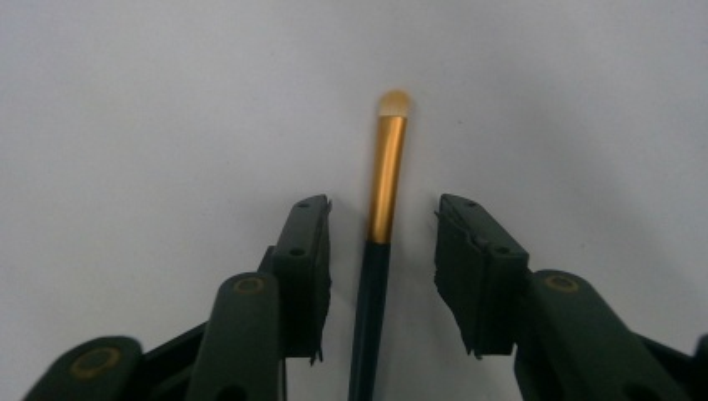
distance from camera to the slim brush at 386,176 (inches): 4.2
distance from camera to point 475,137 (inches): 4.3
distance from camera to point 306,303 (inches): 2.7
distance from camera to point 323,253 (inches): 3.2
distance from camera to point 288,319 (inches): 2.8
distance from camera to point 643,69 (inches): 4.3
